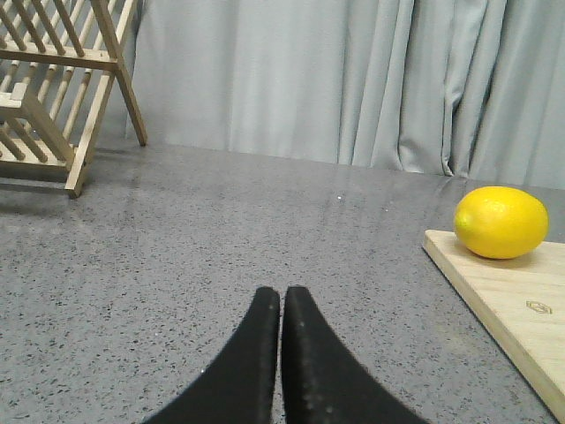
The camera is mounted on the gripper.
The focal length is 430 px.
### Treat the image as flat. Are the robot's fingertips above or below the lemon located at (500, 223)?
Below.

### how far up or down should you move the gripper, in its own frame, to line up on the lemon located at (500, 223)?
7.9cm down.

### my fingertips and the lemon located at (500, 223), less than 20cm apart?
No.

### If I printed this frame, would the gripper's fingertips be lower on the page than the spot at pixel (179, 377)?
No.

